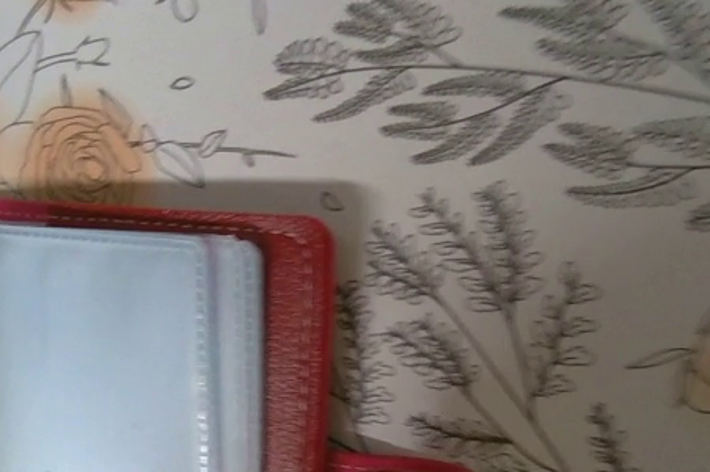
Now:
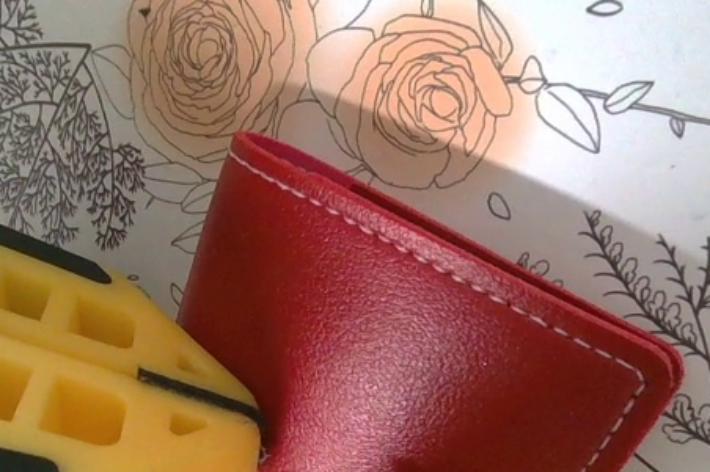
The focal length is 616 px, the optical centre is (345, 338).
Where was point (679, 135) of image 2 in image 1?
[250, 165]
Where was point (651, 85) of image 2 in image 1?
[225, 132]
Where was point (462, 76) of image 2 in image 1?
[101, 147]
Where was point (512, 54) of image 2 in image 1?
[131, 125]
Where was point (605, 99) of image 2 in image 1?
[198, 148]
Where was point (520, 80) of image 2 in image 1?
[140, 143]
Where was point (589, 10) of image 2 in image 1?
[173, 86]
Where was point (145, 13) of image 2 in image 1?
out of view
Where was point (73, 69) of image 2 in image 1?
out of view
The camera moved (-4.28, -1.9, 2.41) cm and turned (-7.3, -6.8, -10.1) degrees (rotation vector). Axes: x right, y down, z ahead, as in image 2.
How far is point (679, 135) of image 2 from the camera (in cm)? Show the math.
Same point in image 1: (250, 165)
Lens distortion: small
Corrected for the turn = (250, 165) rotated by (7.3, 6.8, 10.1) degrees = (361, 71)
Shift in x = 361 - 679 = -318 px
Pixels from centre = 361 - 345 = 16 px
Depth = (focal length * move right - pixels from centre * move ahead) / shift = (616 * (-4.28) - 16 * 2.41) / (-318) = (-2636.48 - 38.56) / (-318) = -2675.04 / (-318) = 8.4 cm
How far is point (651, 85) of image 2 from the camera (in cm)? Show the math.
Same point in image 1: (225, 132)
Lens distortion: small
Corrected for the turn = (225, 132) rotated by (7.3, 6.8, 10.1) degrees = (341, 31)
Shift in x = 341 - 651 = -310 px
Pixels from centre = 341 - 345 = -4 px
Depth = (focal length * move right - pixels from centre * move ahead) / shift = (616 * (-4.28) - (-4) * 2.41) / (-310) = (-2636.48 - (-9.64)) / (-310) = -2626.84 / (-310) = 8.5 cm
